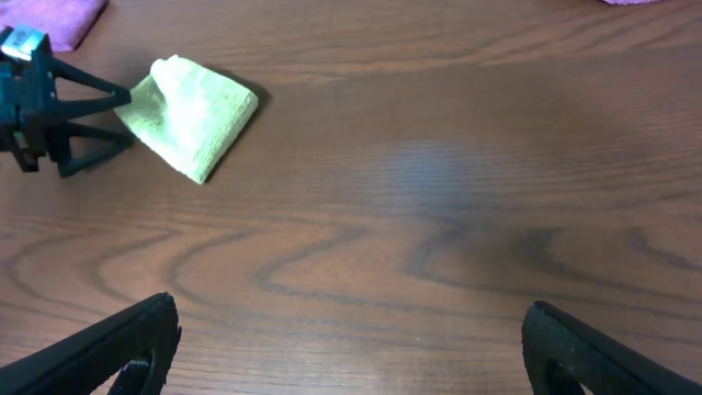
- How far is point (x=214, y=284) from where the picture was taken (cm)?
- Depth: 33 centimeters.
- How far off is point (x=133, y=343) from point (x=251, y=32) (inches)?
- It's about 19 inches.
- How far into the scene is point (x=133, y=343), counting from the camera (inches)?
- I'd say 3 inches.
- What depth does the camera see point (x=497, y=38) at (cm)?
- 38 centimeters.
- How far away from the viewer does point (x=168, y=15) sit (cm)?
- The camera is 52 centimeters from point (x=168, y=15).
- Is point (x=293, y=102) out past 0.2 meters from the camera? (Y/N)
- Y
